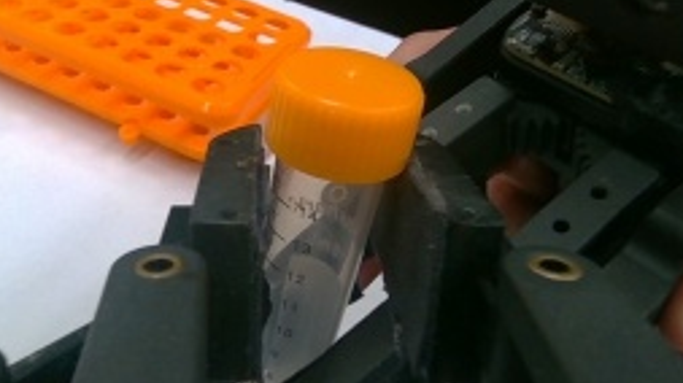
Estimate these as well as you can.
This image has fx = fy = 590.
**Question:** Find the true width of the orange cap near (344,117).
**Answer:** 0.022 m

